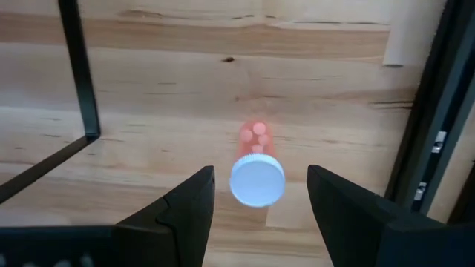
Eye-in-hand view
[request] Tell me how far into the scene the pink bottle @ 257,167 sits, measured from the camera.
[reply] roughly 11.2 cm
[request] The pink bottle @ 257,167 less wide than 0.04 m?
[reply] yes
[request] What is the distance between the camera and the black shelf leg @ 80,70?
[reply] roughly 16.0 cm
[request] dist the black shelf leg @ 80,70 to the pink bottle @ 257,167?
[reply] roughly 13.8 cm
